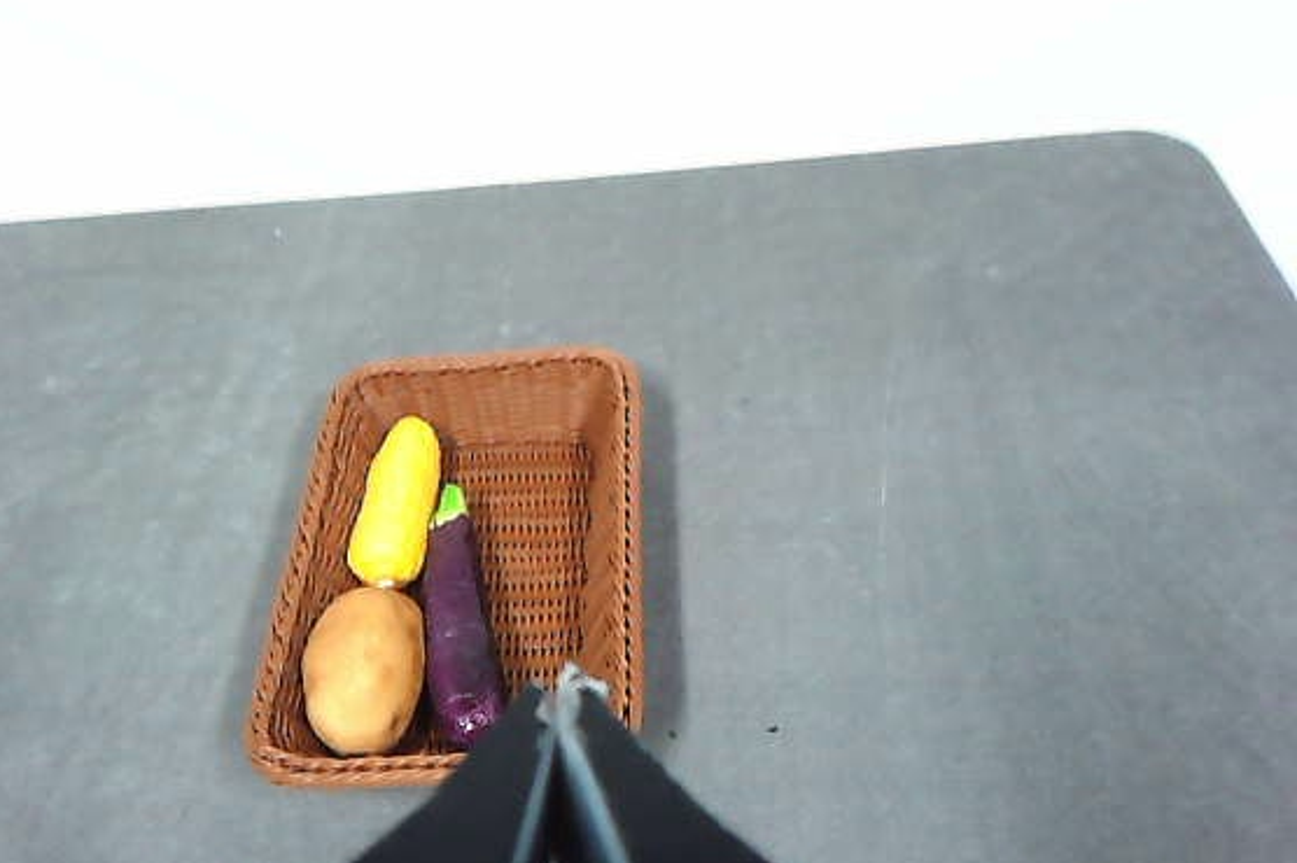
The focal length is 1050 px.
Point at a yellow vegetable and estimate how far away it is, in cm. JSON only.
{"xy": [395, 500], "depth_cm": 60.3}
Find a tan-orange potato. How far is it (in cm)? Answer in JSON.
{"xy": [365, 670], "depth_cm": 50.7}
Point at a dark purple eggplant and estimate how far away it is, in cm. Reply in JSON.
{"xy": [456, 628], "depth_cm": 54.8}
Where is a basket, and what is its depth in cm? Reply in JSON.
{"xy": [586, 448], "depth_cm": 67.2}
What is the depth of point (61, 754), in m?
0.576
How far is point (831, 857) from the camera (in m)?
0.502
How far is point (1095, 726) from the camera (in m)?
0.532
